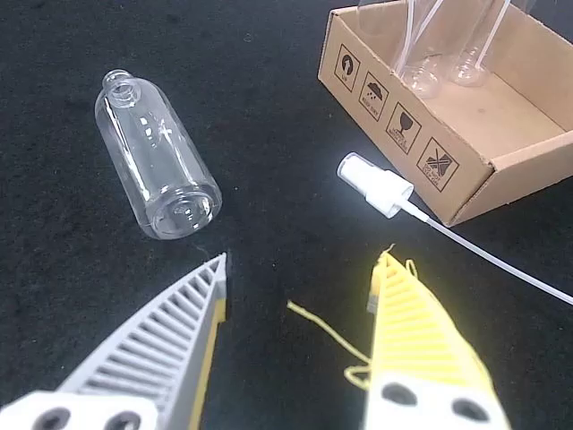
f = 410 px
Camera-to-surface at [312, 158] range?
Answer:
about 26.5 centimetres
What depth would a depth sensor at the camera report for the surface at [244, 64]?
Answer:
about 32.0 centimetres
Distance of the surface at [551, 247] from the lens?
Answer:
about 23.7 centimetres
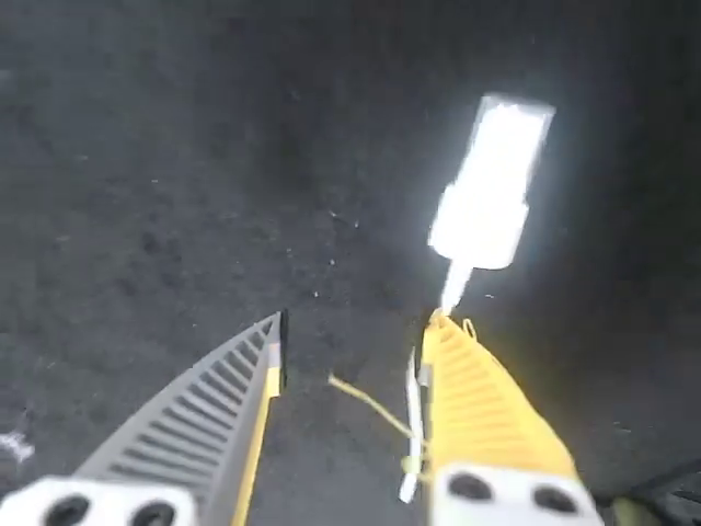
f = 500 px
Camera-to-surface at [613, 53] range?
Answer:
about 12.8 centimetres
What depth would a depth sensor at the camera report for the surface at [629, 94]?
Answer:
about 13.4 centimetres
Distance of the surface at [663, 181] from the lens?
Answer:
about 14.8 centimetres
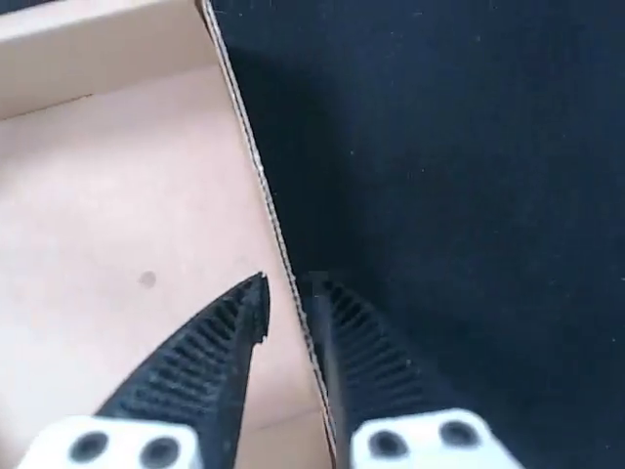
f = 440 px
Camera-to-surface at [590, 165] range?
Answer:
about 17.3 centimetres
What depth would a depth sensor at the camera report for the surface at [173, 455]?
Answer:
about 7.6 centimetres
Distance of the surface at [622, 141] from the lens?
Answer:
about 17.3 centimetres
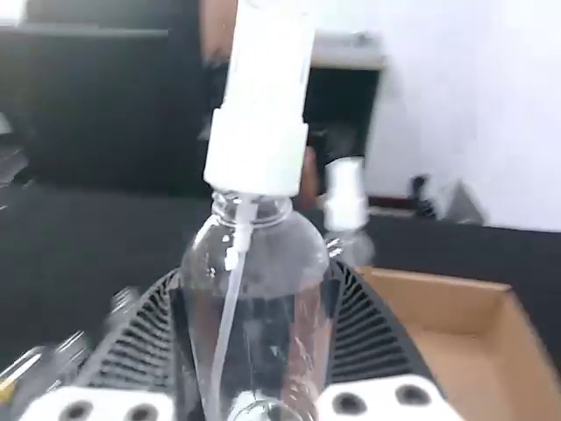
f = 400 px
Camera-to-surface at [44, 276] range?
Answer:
about 36.5 centimetres
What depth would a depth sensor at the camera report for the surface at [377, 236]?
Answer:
about 45.8 centimetres
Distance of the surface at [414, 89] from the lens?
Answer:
about 157.5 centimetres
